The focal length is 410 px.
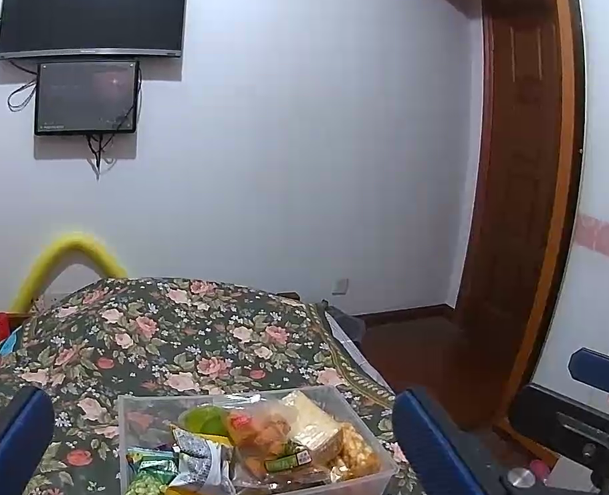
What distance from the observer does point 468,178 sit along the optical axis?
2334 millimetres

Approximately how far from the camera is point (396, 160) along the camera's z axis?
2.07 metres

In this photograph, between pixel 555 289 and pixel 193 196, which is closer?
pixel 555 289

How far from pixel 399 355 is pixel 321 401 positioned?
1.66m

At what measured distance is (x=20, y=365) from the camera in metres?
0.56

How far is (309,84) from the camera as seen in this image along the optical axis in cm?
174.7

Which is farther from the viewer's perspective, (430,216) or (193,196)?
(430,216)

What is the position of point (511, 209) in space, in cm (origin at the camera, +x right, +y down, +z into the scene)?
(114.6, -21.7, 204.8)

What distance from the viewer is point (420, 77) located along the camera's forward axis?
202.2 centimetres

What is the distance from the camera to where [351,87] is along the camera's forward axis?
1.85 m

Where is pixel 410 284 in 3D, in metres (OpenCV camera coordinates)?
(0.625, 0.210, 2.360)

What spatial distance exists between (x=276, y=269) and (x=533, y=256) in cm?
133.9

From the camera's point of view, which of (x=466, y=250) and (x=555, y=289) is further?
(x=466, y=250)

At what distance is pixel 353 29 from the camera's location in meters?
1.78

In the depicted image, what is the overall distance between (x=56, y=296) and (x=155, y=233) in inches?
19.51

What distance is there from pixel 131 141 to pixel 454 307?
6.715 ft

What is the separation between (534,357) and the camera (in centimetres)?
128.5
